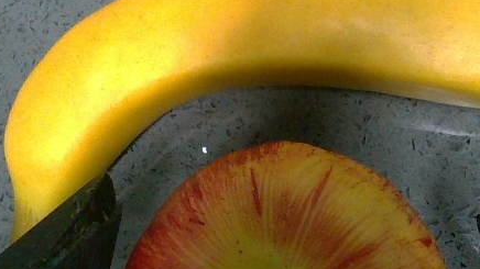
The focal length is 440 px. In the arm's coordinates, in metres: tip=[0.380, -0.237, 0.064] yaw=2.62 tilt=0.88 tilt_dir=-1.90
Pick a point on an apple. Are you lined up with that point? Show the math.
Apple: pixel (284, 256)
Going straight down, the gripper lands at: (289, 180)
Offset right in the picture: about 0.002 m
Offset up in the picture: about -0.016 m
Picture right, in the arm's axes = (cos(yaw), sin(yaw)) = (cos(2.62), sin(2.62)) = (-0.867, 0.498)
Picture up, in the arm's axes = (-sin(yaw), cos(yaw)) = (-0.498, -0.867)
Move = offset right * picture right + offset up * picture up = 0.002 * (-0.867, 0.498) + (-0.016) * (-0.498, -0.867) = (0.006, 0.015) m
Goal = tip + move = (0.380, -0.237) + (0.006, 0.015) = (0.386, -0.222) m
Distance to move = sqrt(0.006^2 + 0.015^2) = 0.016 m
Lined up (within 0.02 m)? 0.016 < 0.02, so yes
